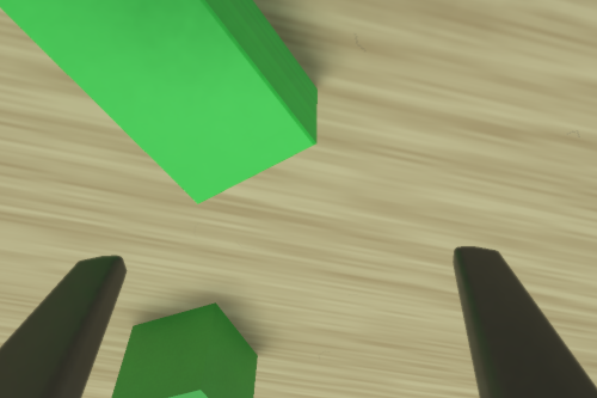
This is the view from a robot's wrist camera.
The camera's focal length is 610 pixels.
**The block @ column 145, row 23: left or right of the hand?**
Left.

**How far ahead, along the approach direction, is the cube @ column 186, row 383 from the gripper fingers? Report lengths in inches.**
Approximately 1.7 in.

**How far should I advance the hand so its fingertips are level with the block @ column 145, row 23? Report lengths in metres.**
Approximately 0.042 m.

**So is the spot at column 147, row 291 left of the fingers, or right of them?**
Left.

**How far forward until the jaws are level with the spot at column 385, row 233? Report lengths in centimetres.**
Approximately 7.1 cm.

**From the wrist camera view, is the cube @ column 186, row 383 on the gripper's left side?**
Yes.

